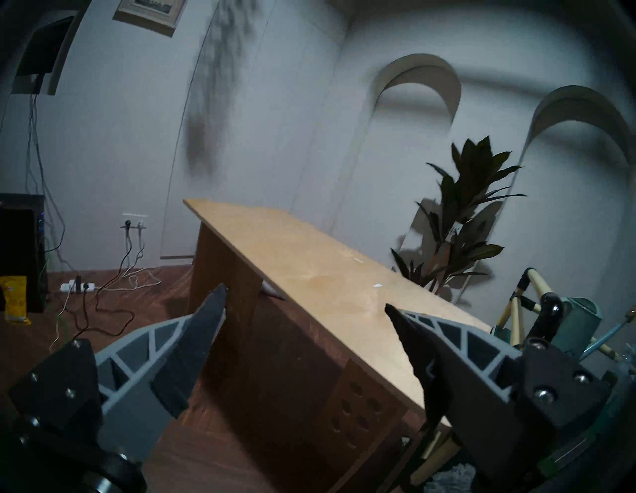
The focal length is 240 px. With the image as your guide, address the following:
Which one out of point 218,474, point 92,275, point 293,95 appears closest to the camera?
point 218,474

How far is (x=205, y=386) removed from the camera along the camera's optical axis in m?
1.033

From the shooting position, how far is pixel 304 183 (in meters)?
2.436

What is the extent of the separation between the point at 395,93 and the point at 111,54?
2125mm

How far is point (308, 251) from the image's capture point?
2.987ft

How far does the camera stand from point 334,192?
7.336ft

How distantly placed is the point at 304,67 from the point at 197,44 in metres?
0.927

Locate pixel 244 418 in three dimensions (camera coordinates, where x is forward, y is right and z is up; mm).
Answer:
(953, -294, -748)

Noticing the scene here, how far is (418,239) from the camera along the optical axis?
169.6 cm

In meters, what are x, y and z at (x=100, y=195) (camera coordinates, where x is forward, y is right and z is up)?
(1.342, -1.347, 0.315)

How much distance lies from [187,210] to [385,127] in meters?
1.798

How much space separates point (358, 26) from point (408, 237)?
2.054 meters

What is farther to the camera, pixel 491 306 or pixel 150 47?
pixel 491 306

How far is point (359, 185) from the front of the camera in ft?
7.291

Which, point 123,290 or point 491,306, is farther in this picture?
point 491,306

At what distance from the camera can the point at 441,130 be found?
1.736 metres

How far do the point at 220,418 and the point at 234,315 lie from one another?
1.741 feet

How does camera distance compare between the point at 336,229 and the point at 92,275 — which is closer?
the point at 92,275

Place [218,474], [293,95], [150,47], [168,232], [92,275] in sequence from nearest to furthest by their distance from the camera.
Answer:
[218,474]
[150,47]
[92,275]
[168,232]
[293,95]

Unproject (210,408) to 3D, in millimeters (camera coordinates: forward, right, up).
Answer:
(941, -438, -702)

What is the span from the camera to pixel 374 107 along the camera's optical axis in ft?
6.944

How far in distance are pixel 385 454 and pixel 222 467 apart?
723 millimetres

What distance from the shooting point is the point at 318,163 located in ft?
7.589
